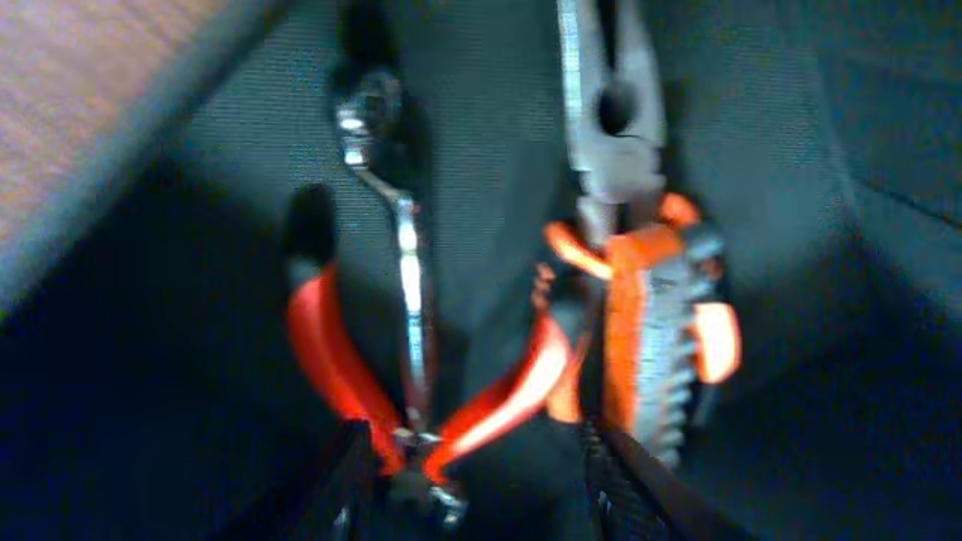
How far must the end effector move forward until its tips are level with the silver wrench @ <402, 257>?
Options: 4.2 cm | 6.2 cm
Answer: 4.2 cm
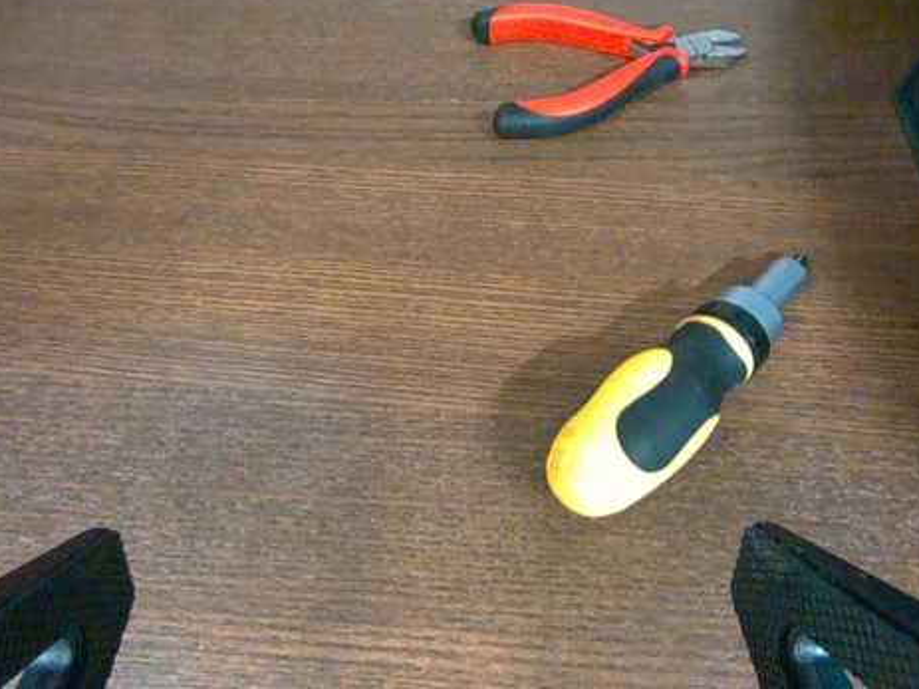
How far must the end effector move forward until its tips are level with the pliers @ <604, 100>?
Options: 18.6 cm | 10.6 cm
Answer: 18.6 cm
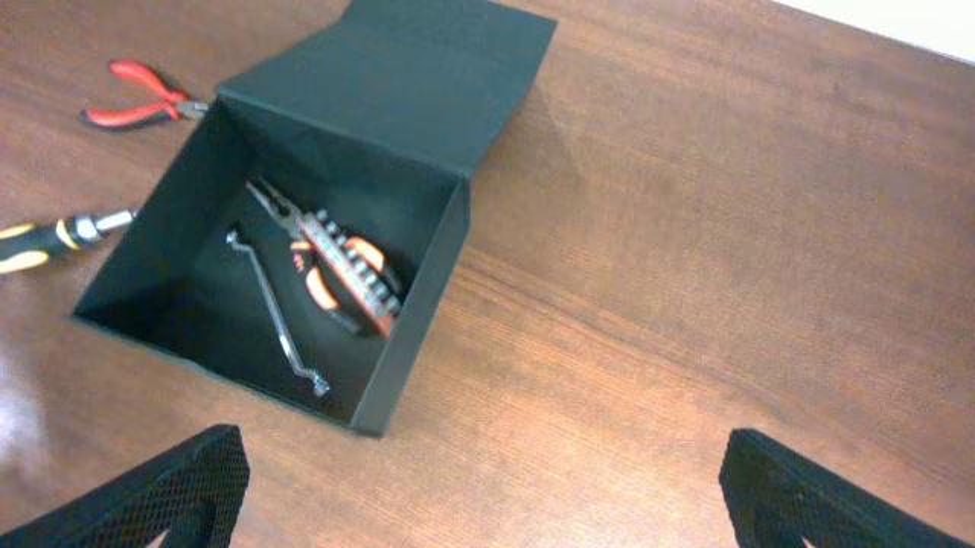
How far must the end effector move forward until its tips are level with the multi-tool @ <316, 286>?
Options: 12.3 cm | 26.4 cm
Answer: 26.4 cm
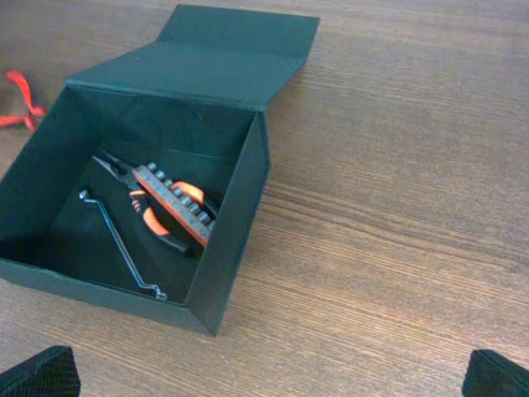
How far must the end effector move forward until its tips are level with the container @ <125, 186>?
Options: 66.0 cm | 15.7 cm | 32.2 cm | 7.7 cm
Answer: 32.2 cm
